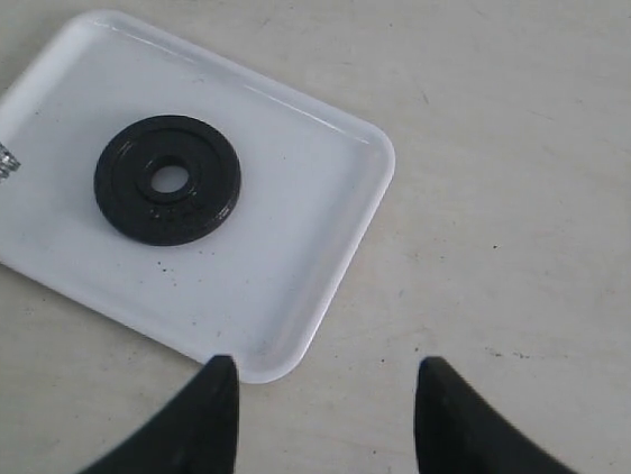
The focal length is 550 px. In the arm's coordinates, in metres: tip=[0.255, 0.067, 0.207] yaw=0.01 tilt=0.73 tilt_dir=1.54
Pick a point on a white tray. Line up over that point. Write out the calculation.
White tray: at (246, 292)
Going straight down, the gripper lands at: (316, 437)
Error right in the picture ≈ -0.046 m
Error up in the picture ≈ 0.084 m
Picture right, in the arm's axes = (cos(yaw), sin(yaw)) = (cos(0.01), sin(0.01)) = (1.000, 0.010)
Picture up, in the arm's axes = (-sin(yaw), cos(yaw)) = (-0.010, 1.000)
Move = error right × picture right + error up × picture up = -0.046 × (1.000, 0.010) + 0.084 × (-0.010, 1.000) = (-0.047, 0.084) m
Goal = tip + move = (0.255, 0.067) + (-0.047, 0.084) = (0.208, 0.151) m
Length of the move = √((-0.047)² + 0.084²) = 0.096 m
Already lined up (within 0.02 m)? 0.096 ≥ 0.02, so no
